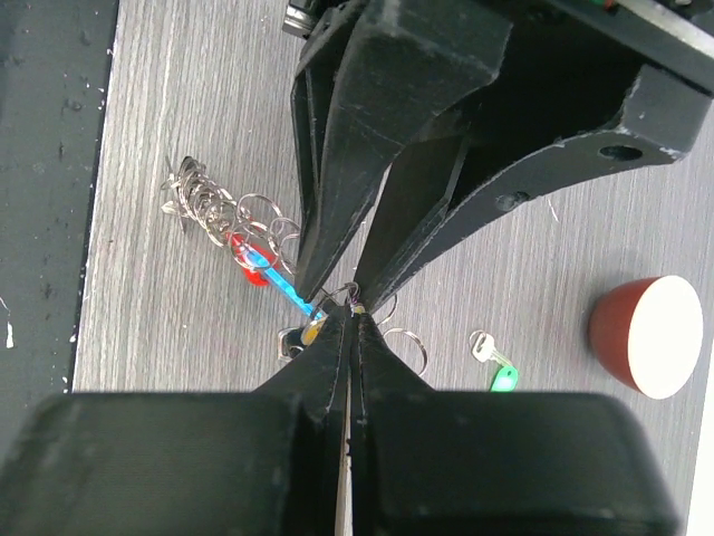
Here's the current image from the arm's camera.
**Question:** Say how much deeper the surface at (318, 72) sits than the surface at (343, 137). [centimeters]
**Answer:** 2.6 centimetres.

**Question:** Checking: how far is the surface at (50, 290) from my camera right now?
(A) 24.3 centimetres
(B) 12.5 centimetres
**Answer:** A

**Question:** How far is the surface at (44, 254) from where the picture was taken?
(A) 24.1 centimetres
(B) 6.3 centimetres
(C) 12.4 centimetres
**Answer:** A

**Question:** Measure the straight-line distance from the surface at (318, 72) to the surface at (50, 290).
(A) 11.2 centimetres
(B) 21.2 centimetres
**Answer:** B

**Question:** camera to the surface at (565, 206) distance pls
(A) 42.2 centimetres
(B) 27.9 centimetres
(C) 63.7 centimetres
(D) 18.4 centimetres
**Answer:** A

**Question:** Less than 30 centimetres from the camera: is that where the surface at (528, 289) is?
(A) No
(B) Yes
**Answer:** A

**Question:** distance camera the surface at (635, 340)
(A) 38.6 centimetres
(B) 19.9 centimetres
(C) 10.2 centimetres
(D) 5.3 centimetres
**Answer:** A

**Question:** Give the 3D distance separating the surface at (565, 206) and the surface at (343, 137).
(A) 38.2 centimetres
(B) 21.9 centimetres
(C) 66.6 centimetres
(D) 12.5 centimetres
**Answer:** A

